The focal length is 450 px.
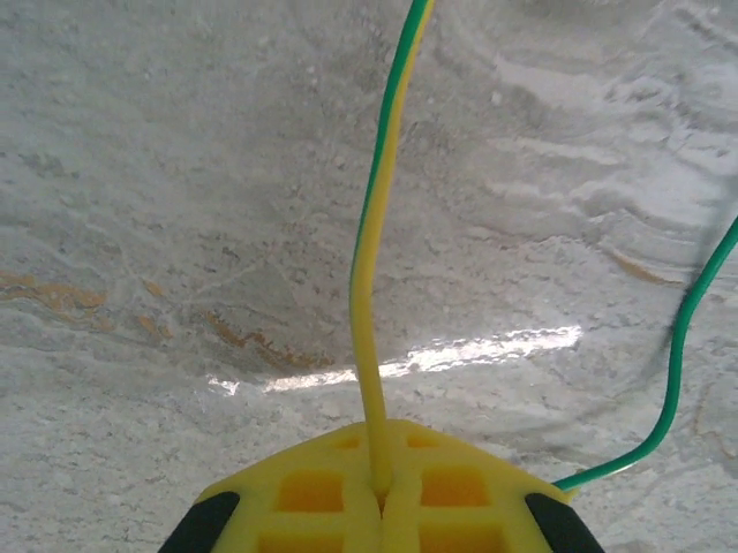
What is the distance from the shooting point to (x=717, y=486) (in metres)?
0.142

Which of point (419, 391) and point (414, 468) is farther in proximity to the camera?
point (419, 391)

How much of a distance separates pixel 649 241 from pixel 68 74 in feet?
0.450

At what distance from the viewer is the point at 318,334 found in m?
0.111

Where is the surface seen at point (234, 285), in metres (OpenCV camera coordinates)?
(-0.032, 0.002, 0.105)

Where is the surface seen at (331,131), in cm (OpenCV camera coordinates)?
(-0.9, -3.1, 9.8)

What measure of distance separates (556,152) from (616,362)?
0.200 ft

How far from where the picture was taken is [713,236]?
0.117 metres

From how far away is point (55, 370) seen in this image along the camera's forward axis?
0.105 m

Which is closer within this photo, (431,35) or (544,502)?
(544,502)

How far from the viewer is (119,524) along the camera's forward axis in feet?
0.391

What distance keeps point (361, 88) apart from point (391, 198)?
0.024 meters

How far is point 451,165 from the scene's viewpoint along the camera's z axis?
103 millimetres

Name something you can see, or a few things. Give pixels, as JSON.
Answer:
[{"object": "yellow-green wire", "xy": [376, 230]}]

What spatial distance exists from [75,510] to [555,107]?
0.155m

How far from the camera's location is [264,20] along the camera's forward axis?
0.090 meters

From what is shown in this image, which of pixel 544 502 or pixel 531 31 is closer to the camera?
pixel 544 502

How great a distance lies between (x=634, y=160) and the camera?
108mm
